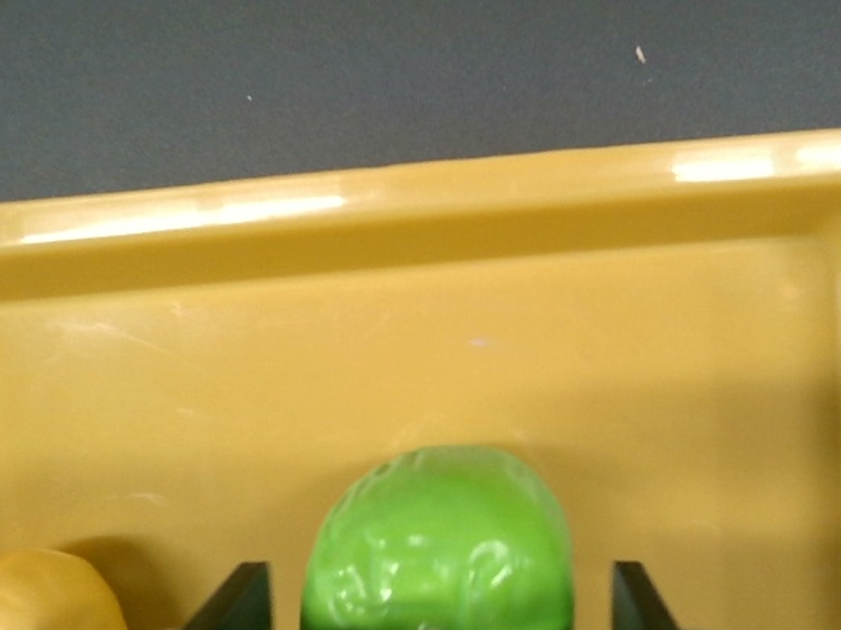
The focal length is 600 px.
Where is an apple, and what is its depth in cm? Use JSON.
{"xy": [435, 593], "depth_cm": 12.4}
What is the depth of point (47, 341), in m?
0.19
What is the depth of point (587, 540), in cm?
19.3
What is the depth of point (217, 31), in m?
0.18
